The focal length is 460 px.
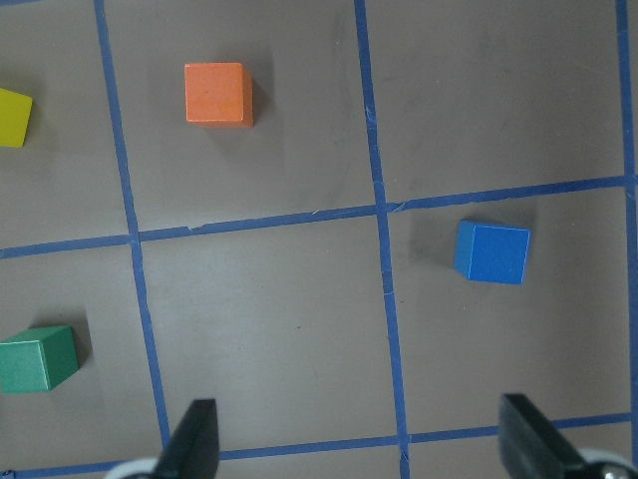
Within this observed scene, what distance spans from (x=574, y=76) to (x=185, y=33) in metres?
0.36

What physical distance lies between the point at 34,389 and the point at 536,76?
21.58 inches

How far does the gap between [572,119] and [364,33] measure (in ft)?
0.69

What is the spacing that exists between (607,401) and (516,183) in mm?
242

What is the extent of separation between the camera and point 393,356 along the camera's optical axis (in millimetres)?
467

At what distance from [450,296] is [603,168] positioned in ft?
0.62

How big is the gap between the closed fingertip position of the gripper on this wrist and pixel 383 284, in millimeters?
302

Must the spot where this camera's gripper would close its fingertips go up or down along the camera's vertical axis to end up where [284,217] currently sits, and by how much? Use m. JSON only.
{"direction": "up", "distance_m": 0.080}

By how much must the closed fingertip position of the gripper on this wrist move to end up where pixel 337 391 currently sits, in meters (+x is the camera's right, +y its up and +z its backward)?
(0.005, -0.098, -0.314)

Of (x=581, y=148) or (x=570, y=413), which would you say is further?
(x=570, y=413)

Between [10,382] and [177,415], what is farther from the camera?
[177,415]

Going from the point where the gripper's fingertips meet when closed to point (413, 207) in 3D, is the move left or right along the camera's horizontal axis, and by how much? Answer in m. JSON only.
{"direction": "right", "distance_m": 0.077}

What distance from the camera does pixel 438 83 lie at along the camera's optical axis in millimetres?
432

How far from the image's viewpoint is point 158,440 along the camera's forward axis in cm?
48.6

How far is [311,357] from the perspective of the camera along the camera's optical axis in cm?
47.0

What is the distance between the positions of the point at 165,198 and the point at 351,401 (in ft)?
0.91

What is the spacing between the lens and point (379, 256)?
1.492ft

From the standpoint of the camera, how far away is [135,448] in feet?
1.60

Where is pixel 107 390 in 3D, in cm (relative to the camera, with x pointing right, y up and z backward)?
(-22.2, -15.7, -48.0)

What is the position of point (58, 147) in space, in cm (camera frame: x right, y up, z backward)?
(-25.5, 9.0, -44.9)

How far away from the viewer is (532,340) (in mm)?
461

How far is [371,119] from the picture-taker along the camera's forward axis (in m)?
0.44

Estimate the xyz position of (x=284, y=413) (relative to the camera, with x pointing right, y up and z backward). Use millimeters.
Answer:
(-38, -179, -478)

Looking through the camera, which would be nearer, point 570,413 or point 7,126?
point 7,126

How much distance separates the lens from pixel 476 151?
1.440 ft
